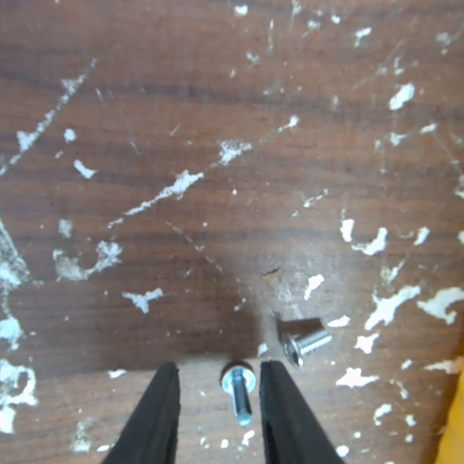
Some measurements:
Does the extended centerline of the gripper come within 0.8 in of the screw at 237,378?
Yep.
